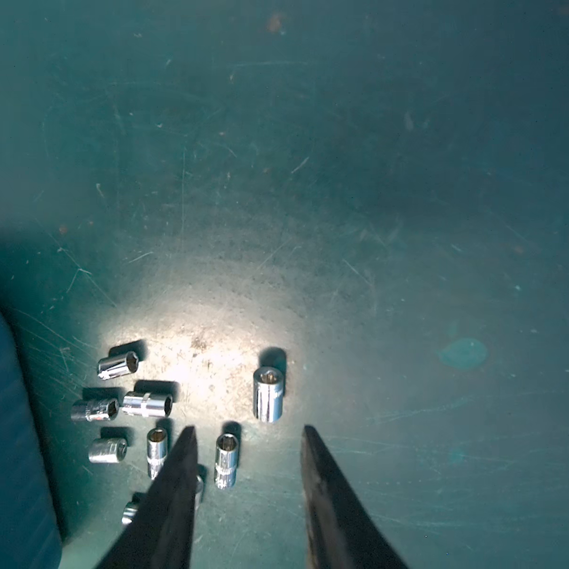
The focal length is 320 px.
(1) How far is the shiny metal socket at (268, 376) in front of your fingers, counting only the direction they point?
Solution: 6.4 cm.
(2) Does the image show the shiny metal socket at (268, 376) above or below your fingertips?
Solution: Above.
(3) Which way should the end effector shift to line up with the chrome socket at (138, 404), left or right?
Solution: Left.
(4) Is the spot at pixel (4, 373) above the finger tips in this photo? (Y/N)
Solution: Y.
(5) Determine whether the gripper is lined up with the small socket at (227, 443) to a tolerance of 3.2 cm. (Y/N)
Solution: N.
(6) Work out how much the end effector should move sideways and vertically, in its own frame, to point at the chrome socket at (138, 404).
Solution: Left by 5.8 cm, then down by 5.3 cm.
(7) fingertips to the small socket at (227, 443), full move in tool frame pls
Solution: Left by 0.8 cm, then down by 7.7 cm, then forward by 6.3 cm.
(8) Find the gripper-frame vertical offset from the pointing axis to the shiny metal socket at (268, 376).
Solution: Down by 3.0 cm.
